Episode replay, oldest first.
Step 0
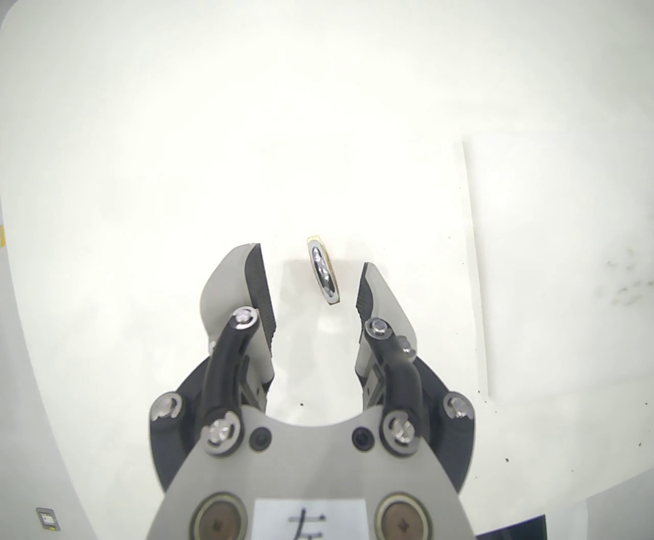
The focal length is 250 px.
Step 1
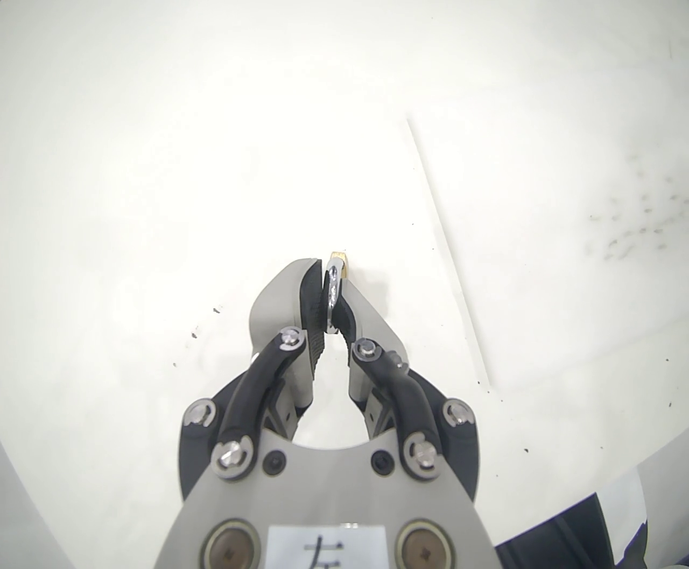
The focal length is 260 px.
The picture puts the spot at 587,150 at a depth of 17.0 centimetres.
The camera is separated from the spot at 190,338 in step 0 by 19.0 centimetres.
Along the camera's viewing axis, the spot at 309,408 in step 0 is 18.8 centimetres out.
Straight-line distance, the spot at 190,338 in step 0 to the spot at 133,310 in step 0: 5.4 centimetres.
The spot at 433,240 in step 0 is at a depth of 17.8 centimetres.
